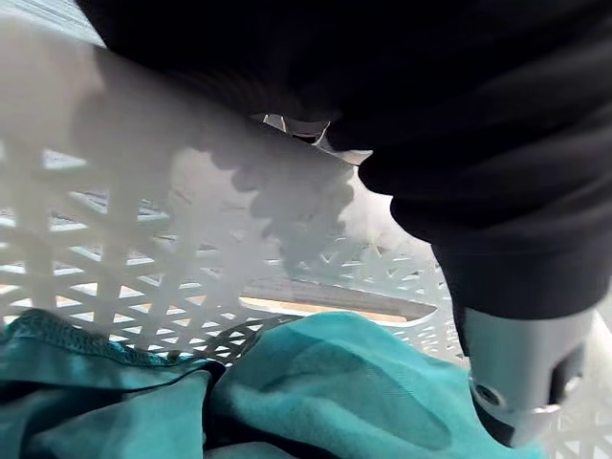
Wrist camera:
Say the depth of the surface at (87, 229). About 7.0 centimetres.
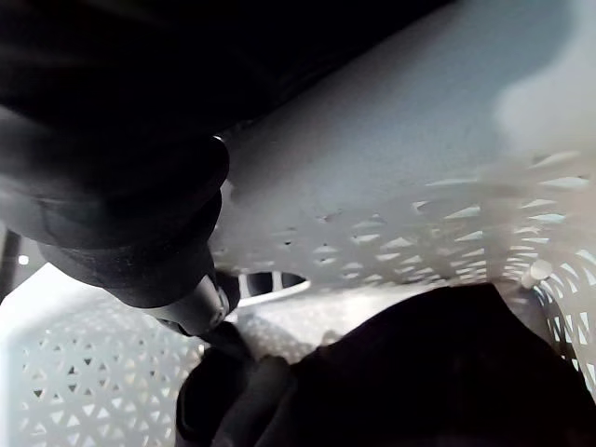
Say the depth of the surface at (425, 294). About 19.8 centimetres.
